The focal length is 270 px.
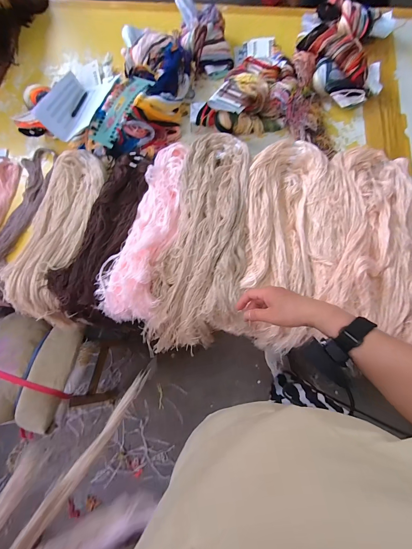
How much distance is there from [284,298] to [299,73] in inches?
32.44

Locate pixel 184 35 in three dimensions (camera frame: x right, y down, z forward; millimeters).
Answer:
(-75, -829, 926)

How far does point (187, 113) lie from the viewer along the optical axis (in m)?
0.895

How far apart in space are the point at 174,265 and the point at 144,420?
861 mm

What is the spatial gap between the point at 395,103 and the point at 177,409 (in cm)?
140.9

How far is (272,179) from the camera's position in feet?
2.312

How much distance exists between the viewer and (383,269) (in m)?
0.624

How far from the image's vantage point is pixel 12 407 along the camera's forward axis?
763mm

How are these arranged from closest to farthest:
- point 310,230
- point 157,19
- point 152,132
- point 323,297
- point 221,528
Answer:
point 221,528 → point 323,297 → point 310,230 → point 152,132 → point 157,19

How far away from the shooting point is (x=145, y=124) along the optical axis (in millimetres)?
778

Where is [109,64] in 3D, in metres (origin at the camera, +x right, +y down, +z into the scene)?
(-0.345, -0.748, 0.954)

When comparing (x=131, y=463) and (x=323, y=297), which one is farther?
(x=131, y=463)

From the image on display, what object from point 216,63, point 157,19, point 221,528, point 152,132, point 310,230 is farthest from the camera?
point 157,19

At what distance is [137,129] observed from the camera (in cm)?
77.1

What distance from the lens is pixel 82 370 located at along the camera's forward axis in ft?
2.689

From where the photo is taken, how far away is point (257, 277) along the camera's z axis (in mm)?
598

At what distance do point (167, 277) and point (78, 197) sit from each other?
0.368 meters

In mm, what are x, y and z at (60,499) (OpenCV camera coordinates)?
(-240, 372, 441)

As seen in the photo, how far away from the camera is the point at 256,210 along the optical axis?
0.663m

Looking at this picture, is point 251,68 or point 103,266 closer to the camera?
point 103,266

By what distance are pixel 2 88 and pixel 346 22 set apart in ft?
3.984

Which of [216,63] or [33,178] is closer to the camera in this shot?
[33,178]

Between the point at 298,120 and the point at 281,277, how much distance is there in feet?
1.727
